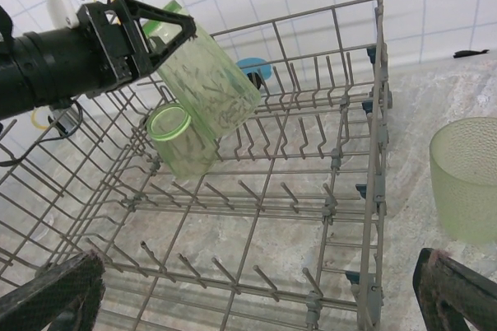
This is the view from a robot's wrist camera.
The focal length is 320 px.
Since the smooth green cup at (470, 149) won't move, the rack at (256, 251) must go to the right in the image to meet it.
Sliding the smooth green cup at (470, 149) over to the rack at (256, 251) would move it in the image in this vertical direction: down.
